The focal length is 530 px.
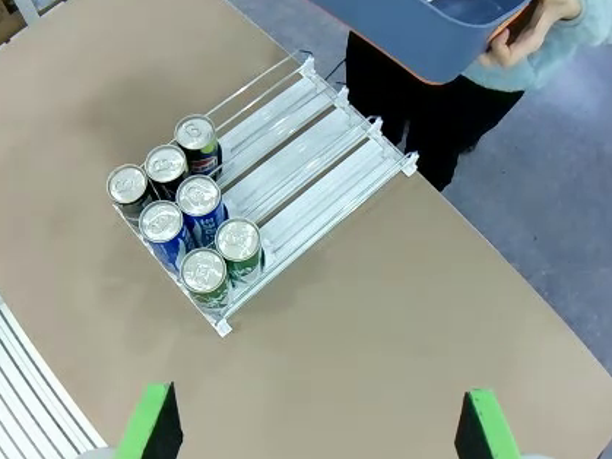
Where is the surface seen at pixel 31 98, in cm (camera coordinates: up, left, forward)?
(22.7, 46.6, 79.5)

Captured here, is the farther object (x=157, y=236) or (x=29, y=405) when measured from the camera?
(x=29, y=405)

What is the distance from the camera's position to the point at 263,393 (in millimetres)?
667

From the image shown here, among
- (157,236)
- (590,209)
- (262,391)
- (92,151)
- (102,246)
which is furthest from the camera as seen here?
(590,209)

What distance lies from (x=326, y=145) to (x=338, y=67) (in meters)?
1.183

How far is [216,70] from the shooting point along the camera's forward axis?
2.711 ft

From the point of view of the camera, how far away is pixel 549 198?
1803 mm

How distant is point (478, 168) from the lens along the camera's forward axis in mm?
1818

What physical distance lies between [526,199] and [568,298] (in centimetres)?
38.9

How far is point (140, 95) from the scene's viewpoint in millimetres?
804

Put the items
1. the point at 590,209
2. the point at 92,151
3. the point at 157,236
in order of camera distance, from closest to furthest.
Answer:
1. the point at 157,236
2. the point at 92,151
3. the point at 590,209

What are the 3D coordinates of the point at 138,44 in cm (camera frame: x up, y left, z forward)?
(32.0, 28.8, 83.8)

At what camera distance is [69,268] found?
0.707 meters

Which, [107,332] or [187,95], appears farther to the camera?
[187,95]

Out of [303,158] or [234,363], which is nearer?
[234,363]

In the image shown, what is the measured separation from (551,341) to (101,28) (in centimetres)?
90.8

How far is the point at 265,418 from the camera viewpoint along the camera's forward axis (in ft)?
2.152

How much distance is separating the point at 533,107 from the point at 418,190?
143.1 centimetres

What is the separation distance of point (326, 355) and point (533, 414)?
1.032ft

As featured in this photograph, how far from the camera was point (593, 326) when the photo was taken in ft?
5.444

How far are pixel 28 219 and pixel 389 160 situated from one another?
1.829 ft

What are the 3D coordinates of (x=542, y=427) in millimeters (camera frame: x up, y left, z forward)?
(-282, -341, 667)

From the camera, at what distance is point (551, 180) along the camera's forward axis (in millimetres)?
1825
